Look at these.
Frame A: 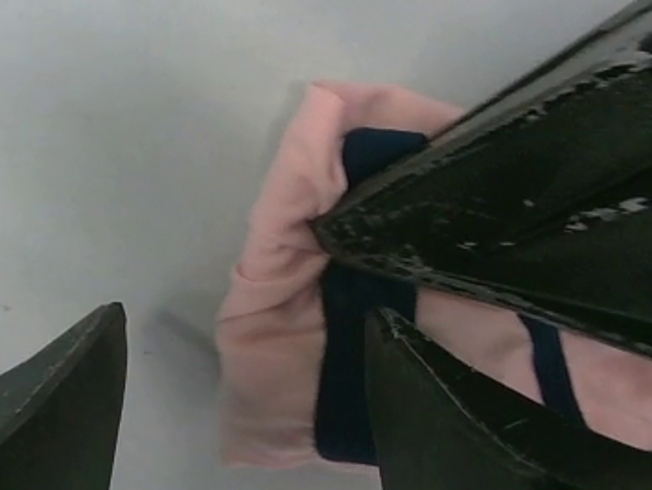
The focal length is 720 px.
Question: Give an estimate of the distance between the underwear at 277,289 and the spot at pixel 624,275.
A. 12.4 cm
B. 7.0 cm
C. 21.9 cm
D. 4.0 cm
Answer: B.

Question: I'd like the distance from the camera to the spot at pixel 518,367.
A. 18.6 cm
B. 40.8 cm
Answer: A.

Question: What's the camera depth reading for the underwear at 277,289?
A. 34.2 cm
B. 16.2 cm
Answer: B.

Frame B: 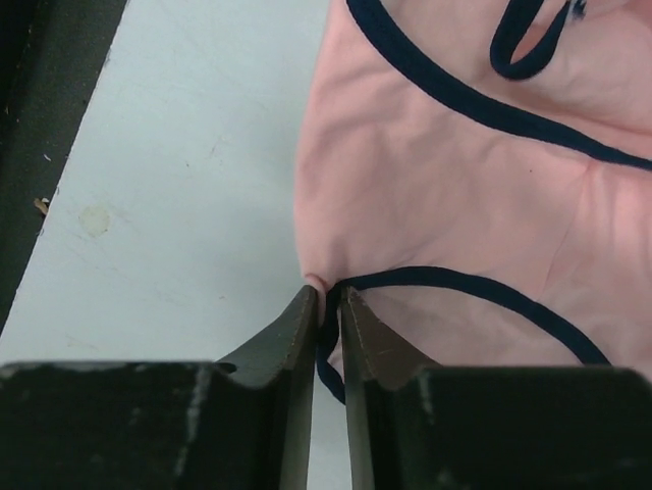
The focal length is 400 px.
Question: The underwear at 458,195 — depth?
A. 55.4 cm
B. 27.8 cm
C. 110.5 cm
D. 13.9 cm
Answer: D.

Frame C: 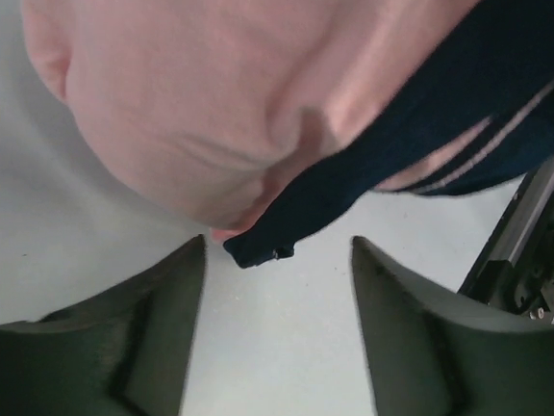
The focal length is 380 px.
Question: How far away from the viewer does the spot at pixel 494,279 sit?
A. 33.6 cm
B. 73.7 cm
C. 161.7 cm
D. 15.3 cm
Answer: A.

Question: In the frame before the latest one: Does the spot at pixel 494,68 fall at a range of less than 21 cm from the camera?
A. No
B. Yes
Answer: B.

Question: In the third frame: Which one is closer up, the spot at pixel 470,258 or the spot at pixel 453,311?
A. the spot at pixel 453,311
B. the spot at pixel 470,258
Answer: A.

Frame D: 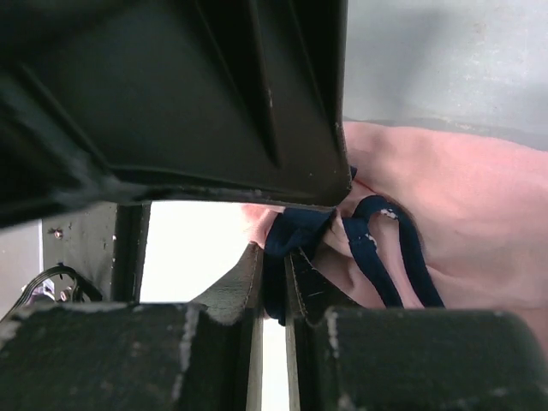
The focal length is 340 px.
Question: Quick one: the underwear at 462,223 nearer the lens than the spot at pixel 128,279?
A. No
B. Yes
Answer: B.

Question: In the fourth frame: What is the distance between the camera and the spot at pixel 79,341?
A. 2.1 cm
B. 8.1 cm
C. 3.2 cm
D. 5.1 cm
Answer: C.

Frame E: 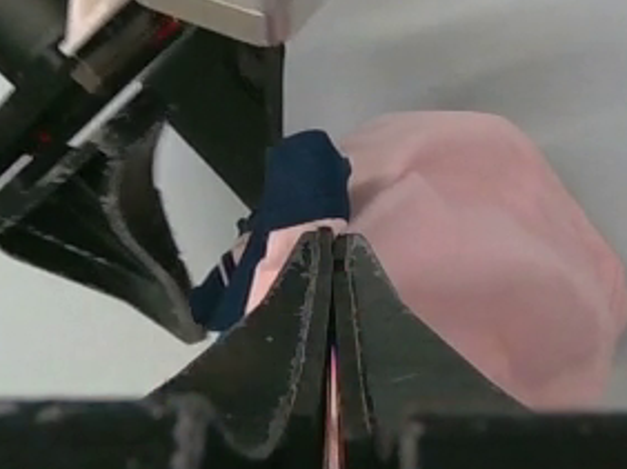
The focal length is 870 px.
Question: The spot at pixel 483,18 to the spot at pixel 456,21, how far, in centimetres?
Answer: 1.2 cm

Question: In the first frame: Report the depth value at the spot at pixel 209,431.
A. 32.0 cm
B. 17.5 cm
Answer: B.

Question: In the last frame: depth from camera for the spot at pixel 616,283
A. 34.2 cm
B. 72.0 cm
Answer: A.

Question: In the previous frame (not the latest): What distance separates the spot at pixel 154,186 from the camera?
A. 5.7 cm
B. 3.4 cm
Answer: A.

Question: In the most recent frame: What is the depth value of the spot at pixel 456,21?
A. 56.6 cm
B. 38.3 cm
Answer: B.

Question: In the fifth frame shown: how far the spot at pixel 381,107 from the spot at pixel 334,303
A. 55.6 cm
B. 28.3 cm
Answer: B.

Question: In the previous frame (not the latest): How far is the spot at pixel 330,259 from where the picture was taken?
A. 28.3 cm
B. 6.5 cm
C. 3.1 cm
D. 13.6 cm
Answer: D.

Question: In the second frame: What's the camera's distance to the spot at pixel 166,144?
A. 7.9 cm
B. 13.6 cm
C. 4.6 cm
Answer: B.

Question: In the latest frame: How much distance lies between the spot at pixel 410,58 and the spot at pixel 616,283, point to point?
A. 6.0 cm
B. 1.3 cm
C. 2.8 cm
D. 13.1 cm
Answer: D.

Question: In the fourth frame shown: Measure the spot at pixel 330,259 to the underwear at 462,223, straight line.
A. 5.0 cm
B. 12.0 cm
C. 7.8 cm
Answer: A.

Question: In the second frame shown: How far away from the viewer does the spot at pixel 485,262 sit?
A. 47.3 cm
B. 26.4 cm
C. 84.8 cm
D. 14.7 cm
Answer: D.

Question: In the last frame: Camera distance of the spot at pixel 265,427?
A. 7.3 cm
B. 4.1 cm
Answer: A.

